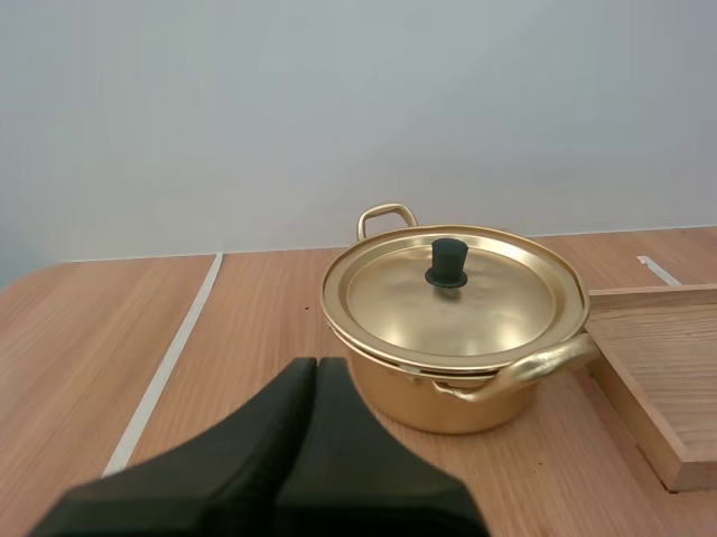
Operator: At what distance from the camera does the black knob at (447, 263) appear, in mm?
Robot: around 273 millimetres
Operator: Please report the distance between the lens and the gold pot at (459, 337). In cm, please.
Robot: around 24.4 centimetres
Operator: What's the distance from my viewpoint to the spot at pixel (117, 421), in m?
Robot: around 0.294 metres
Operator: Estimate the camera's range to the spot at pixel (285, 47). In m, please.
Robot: around 0.396 metres
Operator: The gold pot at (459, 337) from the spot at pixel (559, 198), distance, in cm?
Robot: around 31.0 centimetres
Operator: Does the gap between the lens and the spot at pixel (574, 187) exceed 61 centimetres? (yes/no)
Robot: no
